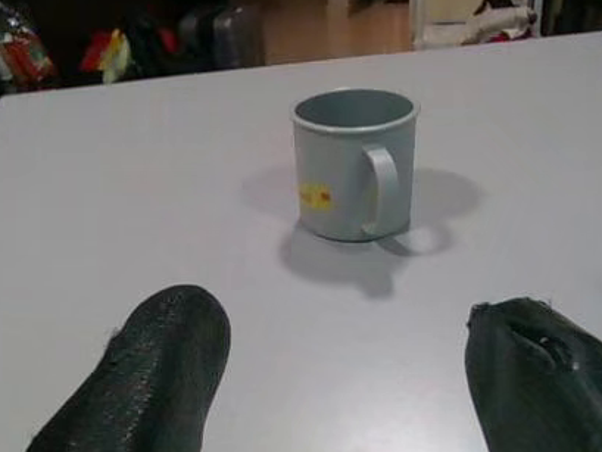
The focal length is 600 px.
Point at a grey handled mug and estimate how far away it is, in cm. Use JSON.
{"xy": [355, 134], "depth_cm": 34.2}
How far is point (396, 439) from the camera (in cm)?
26.0
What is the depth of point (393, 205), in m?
0.361
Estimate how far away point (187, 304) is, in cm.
9.0
